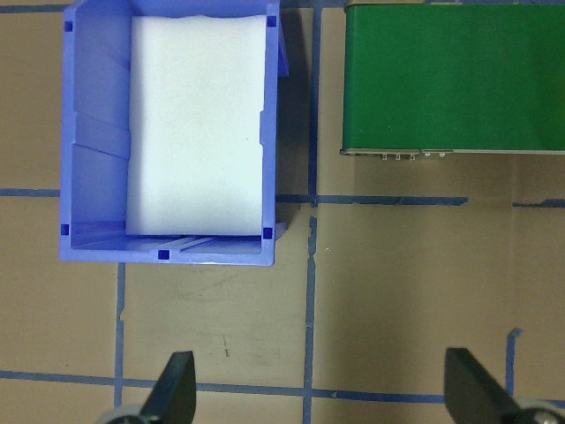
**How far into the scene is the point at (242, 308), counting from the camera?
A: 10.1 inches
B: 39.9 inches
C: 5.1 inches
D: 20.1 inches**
D

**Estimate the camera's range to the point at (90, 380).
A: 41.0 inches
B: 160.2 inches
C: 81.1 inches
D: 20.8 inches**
D

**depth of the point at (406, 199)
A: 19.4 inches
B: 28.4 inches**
A

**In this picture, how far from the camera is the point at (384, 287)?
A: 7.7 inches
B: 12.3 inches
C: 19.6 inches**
C

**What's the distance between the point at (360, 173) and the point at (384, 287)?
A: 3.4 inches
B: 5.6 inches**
B

